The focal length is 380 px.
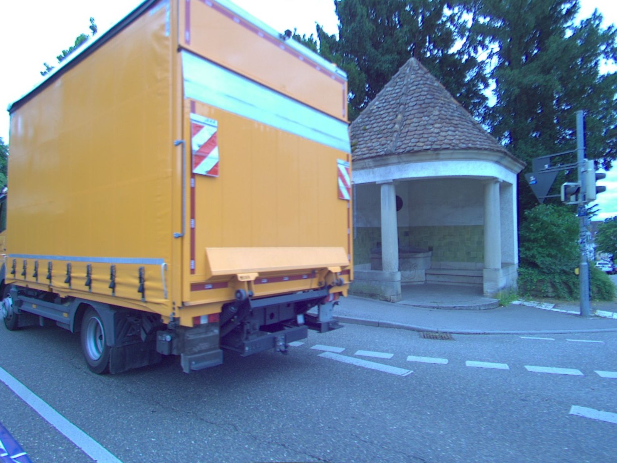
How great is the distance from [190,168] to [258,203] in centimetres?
70

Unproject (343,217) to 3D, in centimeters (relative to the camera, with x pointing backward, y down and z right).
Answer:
(-341, -12, 30)

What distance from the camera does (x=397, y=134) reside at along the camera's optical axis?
433 centimetres

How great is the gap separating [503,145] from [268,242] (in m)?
7.79

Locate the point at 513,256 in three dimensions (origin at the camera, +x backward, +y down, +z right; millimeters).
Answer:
(-10244, 624, 5300)

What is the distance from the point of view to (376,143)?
396 centimetres

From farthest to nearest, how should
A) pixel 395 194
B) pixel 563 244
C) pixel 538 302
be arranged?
pixel 563 244 > pixel 538 302 > pixel 395 194

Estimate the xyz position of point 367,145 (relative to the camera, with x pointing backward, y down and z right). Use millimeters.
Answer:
(-3819, -821, 574)

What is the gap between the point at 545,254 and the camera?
35.2ft

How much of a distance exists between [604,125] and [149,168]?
44.5ft

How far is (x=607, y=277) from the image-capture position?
35.8ft

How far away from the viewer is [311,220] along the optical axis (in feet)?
9.98

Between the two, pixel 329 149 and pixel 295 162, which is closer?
pixel 295 162

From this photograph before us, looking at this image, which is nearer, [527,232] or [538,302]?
[538,302]

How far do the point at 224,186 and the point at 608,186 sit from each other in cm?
840

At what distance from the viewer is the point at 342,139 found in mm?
3451

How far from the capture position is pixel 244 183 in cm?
259

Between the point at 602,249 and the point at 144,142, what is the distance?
12.1 meters

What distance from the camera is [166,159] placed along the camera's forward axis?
308cm

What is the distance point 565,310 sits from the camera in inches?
335

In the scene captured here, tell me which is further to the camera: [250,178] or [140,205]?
[140,205]

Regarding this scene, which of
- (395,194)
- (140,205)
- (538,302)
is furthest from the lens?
(538,302)

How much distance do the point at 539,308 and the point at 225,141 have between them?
27.8 feet
